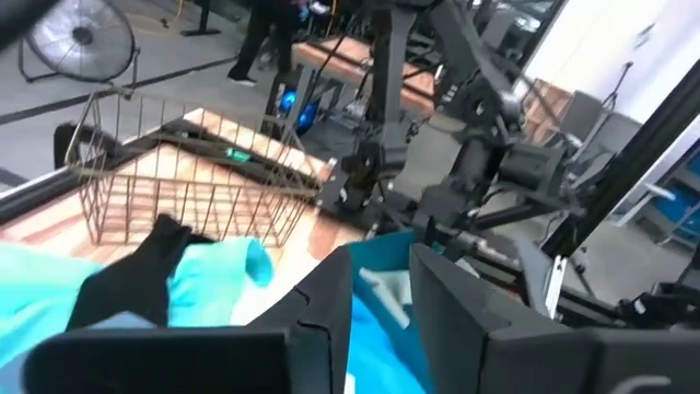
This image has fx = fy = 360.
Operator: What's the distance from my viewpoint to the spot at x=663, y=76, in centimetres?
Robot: 382.3 cm.
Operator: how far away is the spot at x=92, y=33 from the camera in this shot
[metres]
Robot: The spot at x=92, y=33 sits about 2.144 m away.
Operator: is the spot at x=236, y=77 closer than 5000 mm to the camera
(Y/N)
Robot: Y
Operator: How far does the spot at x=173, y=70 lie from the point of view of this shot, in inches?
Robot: The depth is 114.6 in.
